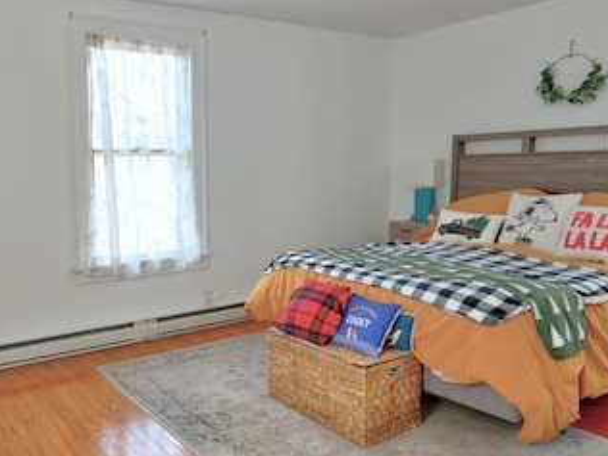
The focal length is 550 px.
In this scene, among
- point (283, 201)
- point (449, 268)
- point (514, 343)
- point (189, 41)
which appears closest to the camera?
point (514, 343)

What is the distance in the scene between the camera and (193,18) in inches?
155

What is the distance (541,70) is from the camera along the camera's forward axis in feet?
14.7

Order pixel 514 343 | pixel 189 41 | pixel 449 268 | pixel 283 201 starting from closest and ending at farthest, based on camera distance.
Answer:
1. pixel 514 343
2. pixel 449 268
3. pixel 189 41
4. pixel 283 201

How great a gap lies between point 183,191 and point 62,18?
1.44 m

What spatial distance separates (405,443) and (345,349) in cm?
47

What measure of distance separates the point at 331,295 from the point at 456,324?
0.56 meters

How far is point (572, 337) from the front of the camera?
2691 millimetres

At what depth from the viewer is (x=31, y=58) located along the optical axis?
3.16 metres

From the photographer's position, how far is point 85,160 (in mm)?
3425

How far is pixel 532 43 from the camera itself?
4.51 metres

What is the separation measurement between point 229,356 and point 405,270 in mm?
1280

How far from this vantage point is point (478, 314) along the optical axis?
2.51 meters

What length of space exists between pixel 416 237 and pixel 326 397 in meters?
2.27

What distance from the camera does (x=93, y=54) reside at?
134 inches

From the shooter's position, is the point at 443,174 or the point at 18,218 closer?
the point at 18,218

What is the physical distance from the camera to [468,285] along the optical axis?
2690 mm

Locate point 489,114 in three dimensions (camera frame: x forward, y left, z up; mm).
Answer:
(4811, -1417, 913)

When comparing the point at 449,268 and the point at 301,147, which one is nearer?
the point at 449,268

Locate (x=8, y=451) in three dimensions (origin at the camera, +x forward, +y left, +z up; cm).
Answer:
(223, 131, -100)

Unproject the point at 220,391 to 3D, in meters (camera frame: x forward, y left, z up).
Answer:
(3.01, 0.48, -0.91)

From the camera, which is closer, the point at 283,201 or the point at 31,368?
the point at 31,368

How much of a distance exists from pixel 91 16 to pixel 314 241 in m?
2.64
